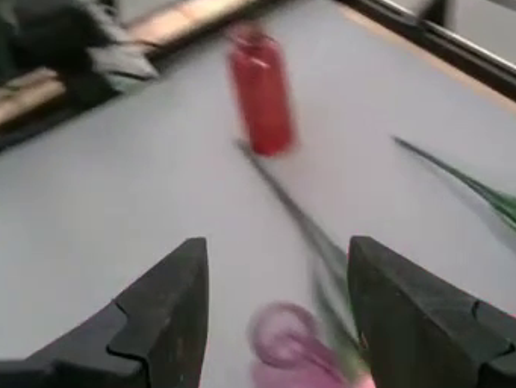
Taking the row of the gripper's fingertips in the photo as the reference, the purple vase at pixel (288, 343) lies below it.
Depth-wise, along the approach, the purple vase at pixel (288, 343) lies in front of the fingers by 12.6 centimetres.
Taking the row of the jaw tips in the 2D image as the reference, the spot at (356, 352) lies below it.
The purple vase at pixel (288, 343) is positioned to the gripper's right.
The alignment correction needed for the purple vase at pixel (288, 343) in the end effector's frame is 2.0 centimetres to the right and 12.6 centimetres down.
